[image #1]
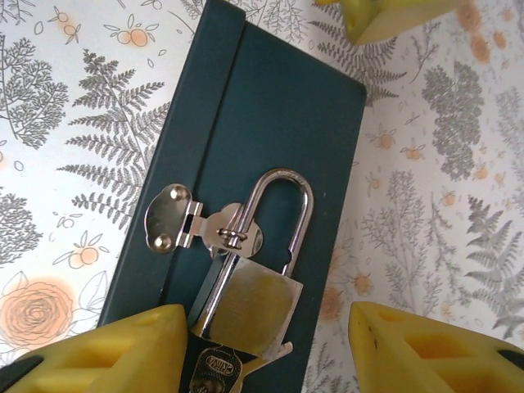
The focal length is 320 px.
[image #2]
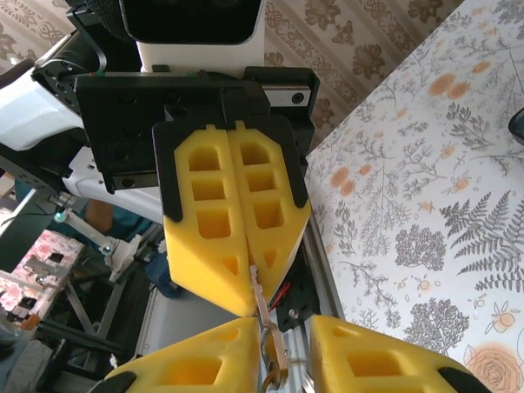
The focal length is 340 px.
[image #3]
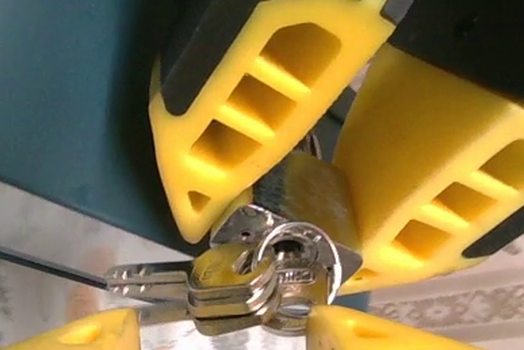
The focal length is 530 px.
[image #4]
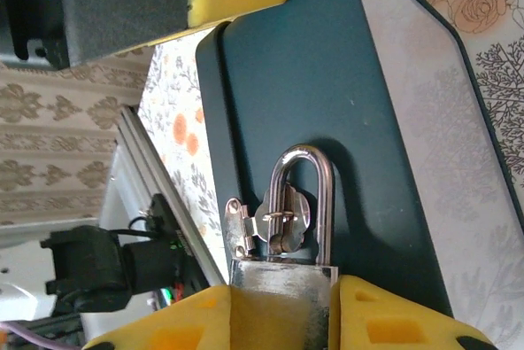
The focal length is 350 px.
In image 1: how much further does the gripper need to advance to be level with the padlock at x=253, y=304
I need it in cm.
1.3
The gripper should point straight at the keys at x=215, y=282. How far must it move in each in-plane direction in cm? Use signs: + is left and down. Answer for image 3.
0.2, -0.3
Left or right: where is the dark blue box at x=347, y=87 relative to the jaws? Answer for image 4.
right
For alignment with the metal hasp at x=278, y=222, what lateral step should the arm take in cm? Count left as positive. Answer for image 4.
0.1
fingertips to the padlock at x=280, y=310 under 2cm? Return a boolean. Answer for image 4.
true
